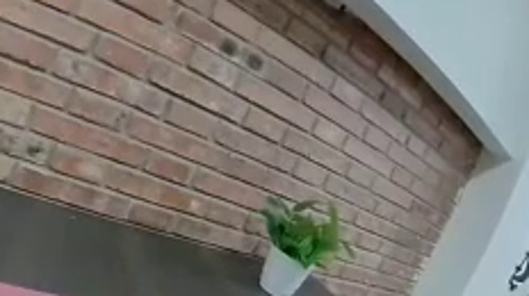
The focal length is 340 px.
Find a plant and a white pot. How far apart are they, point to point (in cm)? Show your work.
Plant: pixel (311, 240), depth ≈ 72.3 cm
White pot: pixel (286, 276), depth ≈ 71.3 cm
Offset across the image ≈ 9.5 cm
Depth offset = 72.3 − 71.3 = 1.0 cm
Total distance = √(offset across the image² + depth offset²) = √(9.5² + 1.0²) = 9.6 cm
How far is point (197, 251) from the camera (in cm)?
78.1
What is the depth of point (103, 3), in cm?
59.7
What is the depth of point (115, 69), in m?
0.647
